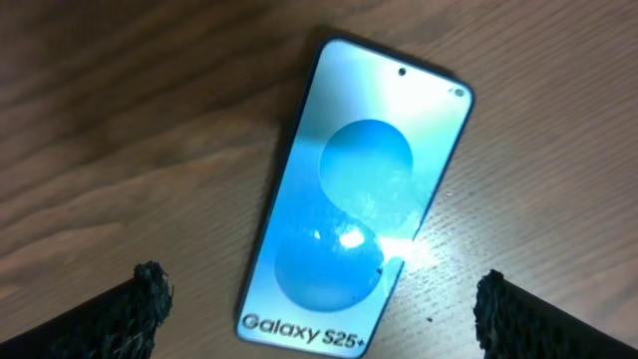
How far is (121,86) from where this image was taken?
0.138 meters

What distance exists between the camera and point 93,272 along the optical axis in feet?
0.526

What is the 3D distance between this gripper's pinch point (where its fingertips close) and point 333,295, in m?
0.080

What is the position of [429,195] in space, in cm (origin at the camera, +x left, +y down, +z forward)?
(-5.3, 0.8, 16.1)

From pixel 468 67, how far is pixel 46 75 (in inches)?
7.28

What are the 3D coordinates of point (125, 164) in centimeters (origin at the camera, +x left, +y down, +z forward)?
(9.0, -0.7, 14.7)

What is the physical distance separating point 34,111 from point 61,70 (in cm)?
2.2

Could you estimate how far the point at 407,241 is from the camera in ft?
0.544

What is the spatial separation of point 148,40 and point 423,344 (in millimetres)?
218

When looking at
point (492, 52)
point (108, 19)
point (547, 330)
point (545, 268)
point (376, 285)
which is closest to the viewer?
point (547, 330)

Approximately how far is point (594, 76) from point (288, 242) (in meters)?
0.173

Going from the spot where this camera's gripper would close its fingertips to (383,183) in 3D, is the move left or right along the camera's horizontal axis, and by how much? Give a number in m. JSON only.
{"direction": "right", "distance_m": 0.030}

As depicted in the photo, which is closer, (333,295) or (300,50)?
(300,50)

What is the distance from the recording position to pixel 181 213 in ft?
0.515

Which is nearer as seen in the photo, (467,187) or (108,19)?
(108,19)

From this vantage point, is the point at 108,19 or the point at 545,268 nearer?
the point at 108,19

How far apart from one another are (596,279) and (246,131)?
0.225 meters

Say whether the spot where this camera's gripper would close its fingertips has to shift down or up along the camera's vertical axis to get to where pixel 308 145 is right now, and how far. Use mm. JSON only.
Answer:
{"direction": "up", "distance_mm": 49}

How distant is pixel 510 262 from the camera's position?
0.614 feet

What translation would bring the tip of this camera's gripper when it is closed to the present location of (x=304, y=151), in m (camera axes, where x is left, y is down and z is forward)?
(0.007, -0.047, 0.052)

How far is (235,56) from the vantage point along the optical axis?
0.140 meters

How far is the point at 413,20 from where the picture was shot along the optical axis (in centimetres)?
14.3

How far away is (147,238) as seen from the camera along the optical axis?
15.8 centimetres

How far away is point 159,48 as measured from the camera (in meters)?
0.136

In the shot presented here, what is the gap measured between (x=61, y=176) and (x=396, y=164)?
154 millimetres

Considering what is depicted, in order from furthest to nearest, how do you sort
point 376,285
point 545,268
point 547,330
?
point 545,268
point 376,285
point 547,330

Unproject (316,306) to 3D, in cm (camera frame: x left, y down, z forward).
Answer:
(0.3, 6.7, 17.1)
